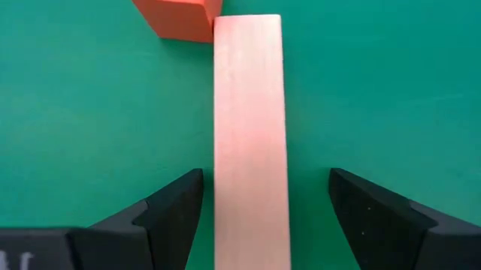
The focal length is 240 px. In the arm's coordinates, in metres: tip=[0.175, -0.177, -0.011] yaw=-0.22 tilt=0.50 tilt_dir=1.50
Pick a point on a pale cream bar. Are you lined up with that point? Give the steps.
Pale cream bar: pixel (249, 128)
Where the gripper would land: (265, 178)
Offset right in the picture: about -0.007 m
Offset up in the picture: about 0.020 m
Picture right, in the arm's axes = (cos(yaw), sin(yaw)) = (cos(-0.22), sin(-0.22)) = (0.976, -0.218)
Picture up, in the arm's axes = (-sin(yaw), cos(yaw)) = (0.218, 0.976)
Move = offset right * picture right + offset up * picture up = -0.007 * (0.976, -0.218) + 0.020 * (0.218, 0.976) = (-0.002, 0.021) m
Target = tip + move = (0.175, -0.177) + (-0.002, 0.021) = (0.173, -0.156) m
Length of the move = sqrt((-0.002)^2 + 0.021^2) = 0.021 m
Lined up (within 0.02 m)? 0.021 >= 0.02, so no
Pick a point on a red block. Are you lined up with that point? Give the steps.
Red block: pixel (180, 17)
Where the gripper would land: (265, 178)
Offset right in the picture: about -0.034 m
Offset up in the picture: about 0.066 m
Picture right, in the arm's axes = (cos(yaw), sin(yaw)) = (cos(-0.22), sin(-0.22)) = (0.976, -0.218)
Picture up, in the arm's axes = (-sin(yaw), cos(yaw)) = (0.218, 0.976)
Move = offset right * picture right + offset up * picture up = -0.034 * (0.976, -0.218) + 0.066 * (0.218, 0.976) = (-0.019, 0.072) m
Target = tip + move = (0.175, -0.177) + (-0.019, 0.072) = (0.156, -0.105) m
Length of the move = sqrt((-0.019)^2 + 0.072^2) = 0.074 m
Lined up (within 0.02 m)? 0.074 >= 0.02, so no
